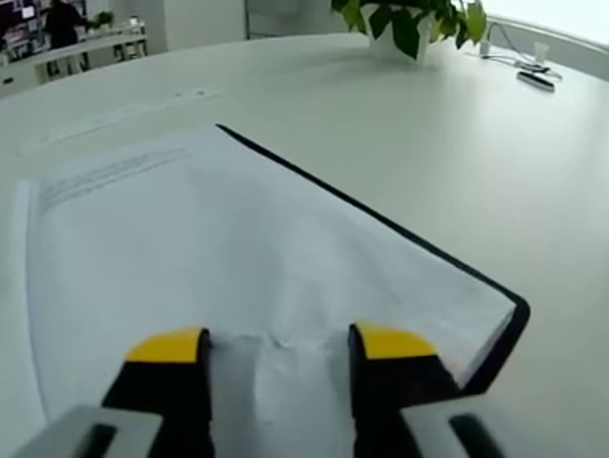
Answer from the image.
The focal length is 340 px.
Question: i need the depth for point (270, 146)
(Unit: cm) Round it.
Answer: Around 29 centimetres.

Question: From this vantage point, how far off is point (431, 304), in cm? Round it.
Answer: Around 13 centimetres.

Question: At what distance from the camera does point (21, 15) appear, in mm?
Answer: Around 2547 millimetres.

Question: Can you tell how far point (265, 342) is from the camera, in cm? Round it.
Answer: Around 12 centimetres.

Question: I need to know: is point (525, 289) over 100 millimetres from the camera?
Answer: Yep.

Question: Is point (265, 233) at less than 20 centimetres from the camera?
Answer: Yep.

